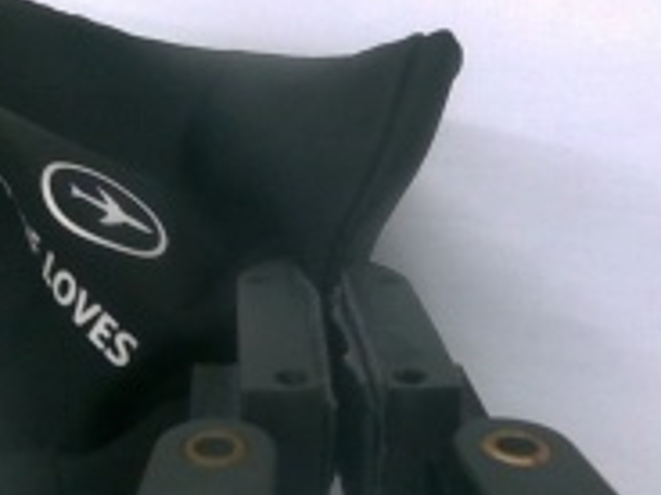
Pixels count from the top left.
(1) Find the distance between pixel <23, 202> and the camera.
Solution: around 4.4in
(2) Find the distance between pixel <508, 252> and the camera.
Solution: around 6.2in
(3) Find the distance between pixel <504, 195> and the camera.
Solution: around 6.5in
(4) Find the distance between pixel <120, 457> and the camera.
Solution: around 4.0in
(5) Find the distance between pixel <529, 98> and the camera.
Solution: around 7.1in
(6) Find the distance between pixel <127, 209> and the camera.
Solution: around 4.5in
